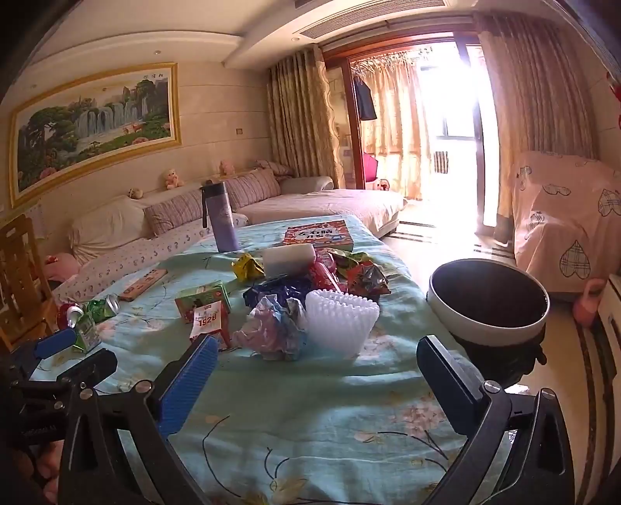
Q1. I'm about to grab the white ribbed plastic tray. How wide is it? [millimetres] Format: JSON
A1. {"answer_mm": 73}

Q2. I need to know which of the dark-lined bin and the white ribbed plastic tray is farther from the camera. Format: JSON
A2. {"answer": "dark-lined bin"}

